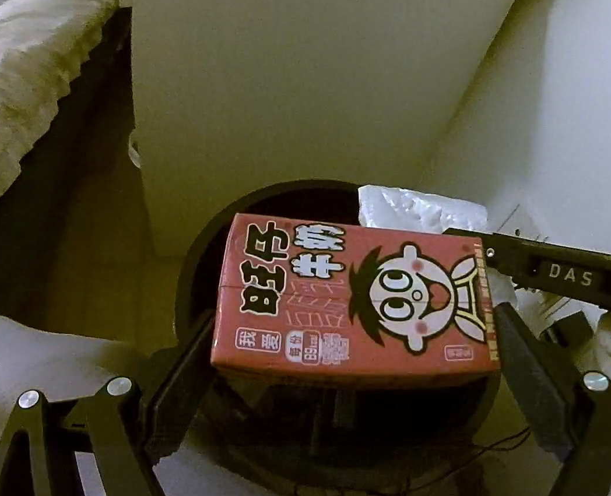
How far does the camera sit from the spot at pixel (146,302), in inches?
About 28.6 inches from the camera.

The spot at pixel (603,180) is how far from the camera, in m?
Somewhere near 0.349 metres.

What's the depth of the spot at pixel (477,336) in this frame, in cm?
I'd estimate 9.8 centimetres.

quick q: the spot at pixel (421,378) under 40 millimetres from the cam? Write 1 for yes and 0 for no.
0

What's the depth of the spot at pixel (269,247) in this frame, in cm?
It's roughly 10.9 centimetres from the lens.

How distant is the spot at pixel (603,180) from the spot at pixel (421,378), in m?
I'd say 0.458 metres.

